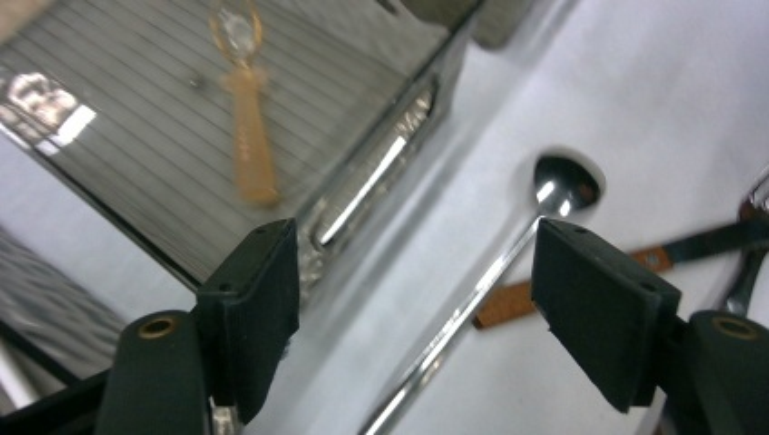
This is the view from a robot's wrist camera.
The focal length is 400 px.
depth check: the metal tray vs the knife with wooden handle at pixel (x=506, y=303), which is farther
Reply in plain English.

Probably the metal tray.

